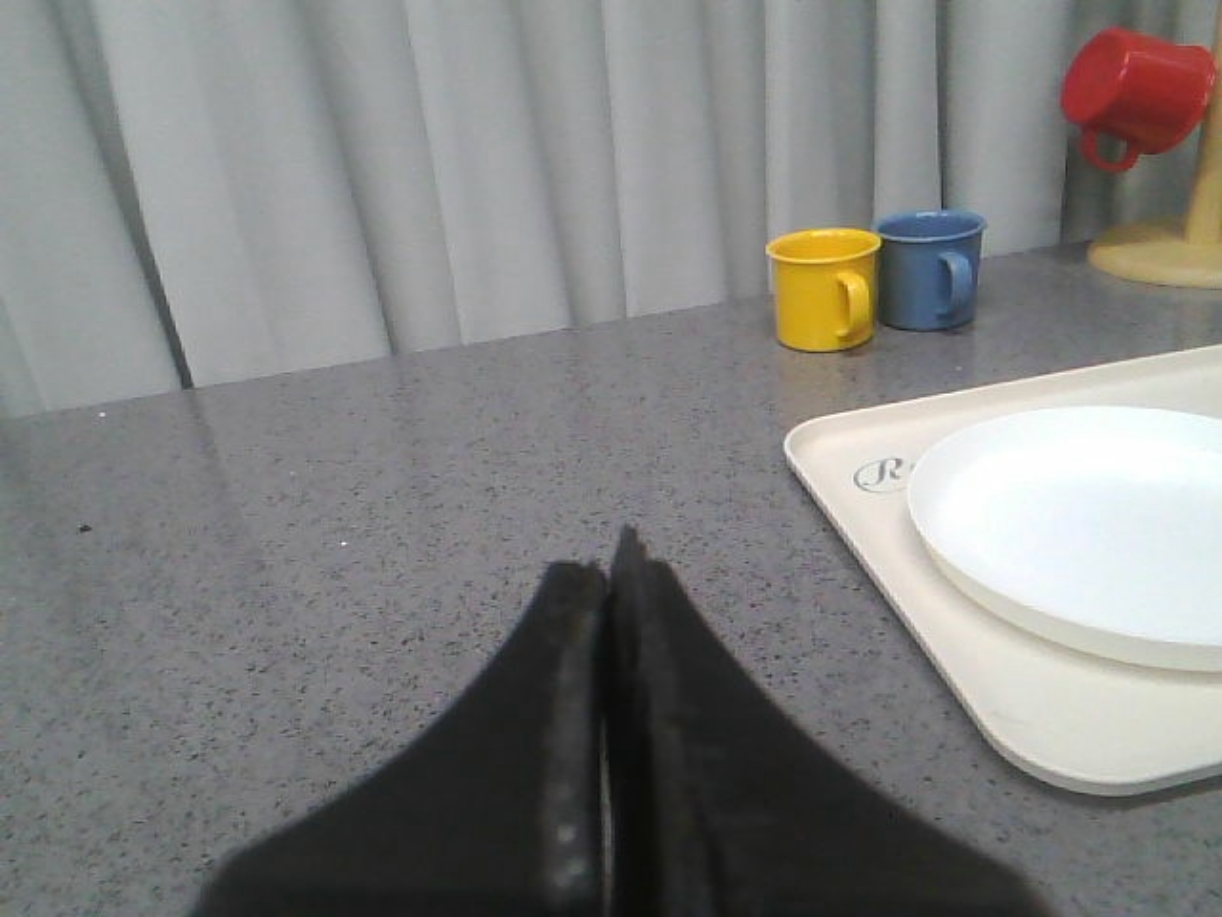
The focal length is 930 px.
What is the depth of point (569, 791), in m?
0.069
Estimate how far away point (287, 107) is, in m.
0.661
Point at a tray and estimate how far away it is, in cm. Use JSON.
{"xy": [1093, 725], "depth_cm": 31.7}
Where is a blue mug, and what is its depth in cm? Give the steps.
Pixel: (930, 247)
Opposite edges: (881, 270), (978, 270)
Apparent span = 978 - 881 = 97 px
Actual span: about 6.3 cm
Depth = focal length * actual span / apparent span = 930 * 6.3 / 97 = 60.4 cm
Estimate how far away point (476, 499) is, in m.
0.516
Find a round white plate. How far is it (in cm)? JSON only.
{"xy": [1072, 516], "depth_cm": 42.2}
